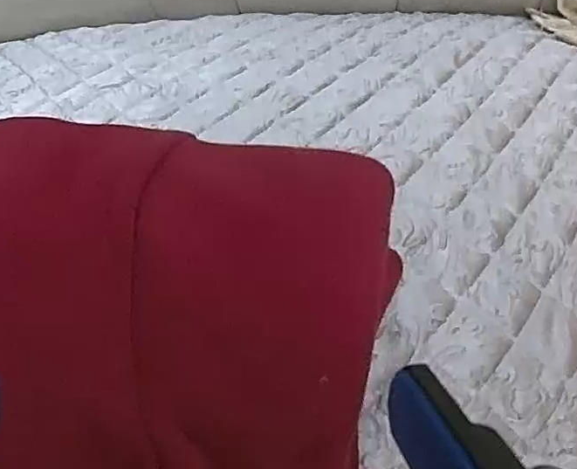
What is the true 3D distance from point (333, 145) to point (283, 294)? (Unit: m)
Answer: That's roughly 0.177 m.
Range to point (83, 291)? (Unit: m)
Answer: About 0.176 m.
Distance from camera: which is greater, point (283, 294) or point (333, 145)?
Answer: I'd go with point (333, 145).
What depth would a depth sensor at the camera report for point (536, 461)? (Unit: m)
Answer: The camera is 0.182 m from point (536, 461).
